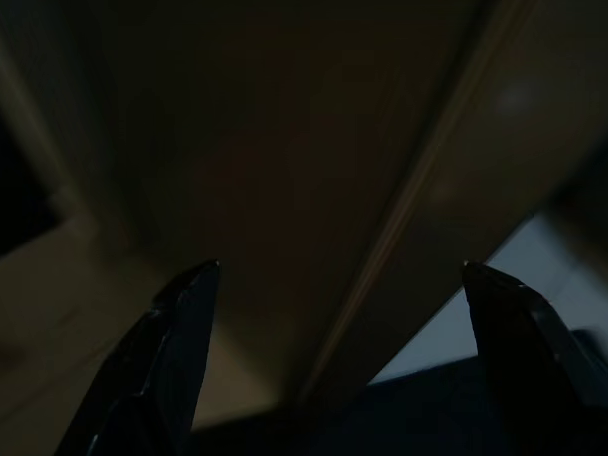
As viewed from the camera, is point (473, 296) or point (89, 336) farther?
point (89, 336)

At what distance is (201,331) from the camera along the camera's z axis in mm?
95

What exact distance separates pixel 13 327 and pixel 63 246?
18.8cm

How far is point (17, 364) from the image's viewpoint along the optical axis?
829 mm

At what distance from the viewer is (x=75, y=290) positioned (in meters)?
0.876

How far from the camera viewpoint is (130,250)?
922 millimetres

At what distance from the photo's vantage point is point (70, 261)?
0.904m

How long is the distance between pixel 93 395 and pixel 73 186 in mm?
863

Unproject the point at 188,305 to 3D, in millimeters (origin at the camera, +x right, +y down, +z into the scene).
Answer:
(-25, 17, 88)

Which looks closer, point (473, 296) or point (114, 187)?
point (473, 296)

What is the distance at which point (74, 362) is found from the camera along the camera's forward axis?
2.729 ft

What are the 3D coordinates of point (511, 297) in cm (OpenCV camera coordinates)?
(4.4, 1.5, 8.5)

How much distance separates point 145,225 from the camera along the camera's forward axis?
850 millimetres

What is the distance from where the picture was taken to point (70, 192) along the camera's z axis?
2.677ft

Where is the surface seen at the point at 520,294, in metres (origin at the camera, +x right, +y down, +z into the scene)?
(0.045, 0.014, 0.083)

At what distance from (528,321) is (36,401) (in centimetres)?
98.9

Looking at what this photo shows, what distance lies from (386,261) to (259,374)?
0.603 metres

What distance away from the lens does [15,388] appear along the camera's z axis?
81.7cm

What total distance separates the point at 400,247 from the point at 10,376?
34.99 inches

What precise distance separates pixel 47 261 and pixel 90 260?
0.310ft
